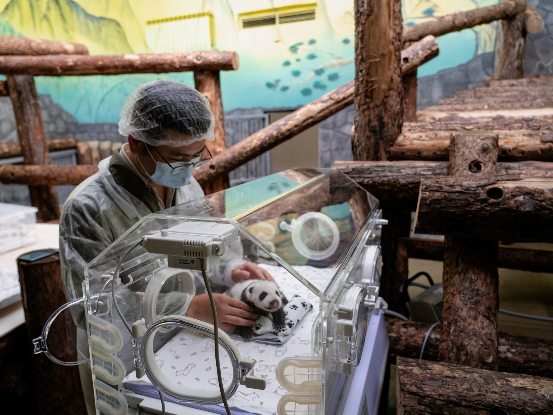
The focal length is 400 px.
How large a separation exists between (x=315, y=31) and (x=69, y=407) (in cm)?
658

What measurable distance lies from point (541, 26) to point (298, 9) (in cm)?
374

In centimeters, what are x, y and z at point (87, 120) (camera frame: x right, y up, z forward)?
(-407, 187, 858)

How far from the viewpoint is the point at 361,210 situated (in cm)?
201

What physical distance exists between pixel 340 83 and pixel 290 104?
3.11 feet

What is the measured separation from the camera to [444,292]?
2027mm

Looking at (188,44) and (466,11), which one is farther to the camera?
(188,44)

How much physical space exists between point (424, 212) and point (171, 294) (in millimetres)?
1182

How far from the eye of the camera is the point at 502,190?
1.70m

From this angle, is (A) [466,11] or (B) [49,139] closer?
(A) [466,11]

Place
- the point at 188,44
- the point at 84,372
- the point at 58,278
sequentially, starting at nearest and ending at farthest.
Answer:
the point at 84,372
the point at 58,278
the point at 188,44

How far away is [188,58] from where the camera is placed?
10.3ft

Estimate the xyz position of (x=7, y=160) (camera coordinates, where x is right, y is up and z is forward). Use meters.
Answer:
(-4.64, 0.80, 6.84)

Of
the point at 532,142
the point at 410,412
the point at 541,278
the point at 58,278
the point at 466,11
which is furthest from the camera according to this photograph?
the point at 466,11

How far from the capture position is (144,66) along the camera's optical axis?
3322mm

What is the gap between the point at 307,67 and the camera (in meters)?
7.05

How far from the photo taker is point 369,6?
265cm

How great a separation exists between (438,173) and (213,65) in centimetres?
184

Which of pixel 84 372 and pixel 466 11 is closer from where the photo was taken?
pixel 84 372

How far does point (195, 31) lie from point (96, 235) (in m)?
7.00

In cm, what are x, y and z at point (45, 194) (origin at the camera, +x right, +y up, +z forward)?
(-264, 15, 455)

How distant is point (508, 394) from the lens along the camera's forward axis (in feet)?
4.51

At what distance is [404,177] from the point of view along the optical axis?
2490mm
